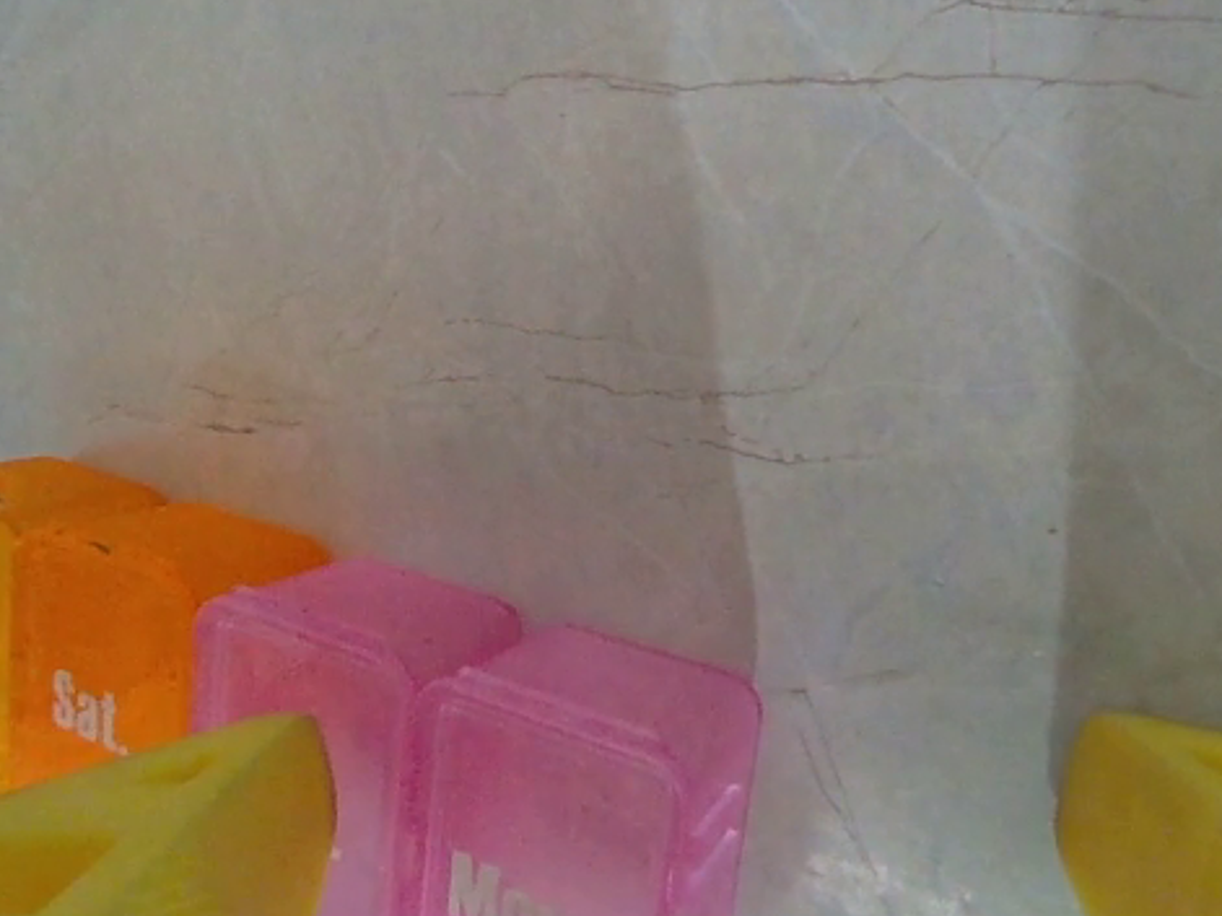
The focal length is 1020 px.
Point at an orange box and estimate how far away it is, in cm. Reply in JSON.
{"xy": [110, 587], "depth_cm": 11.0}
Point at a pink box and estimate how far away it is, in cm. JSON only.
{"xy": [577, 813], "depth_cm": 8.7}
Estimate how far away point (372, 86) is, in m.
0.12
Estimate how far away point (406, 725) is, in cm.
9.4
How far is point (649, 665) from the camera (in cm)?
10.4
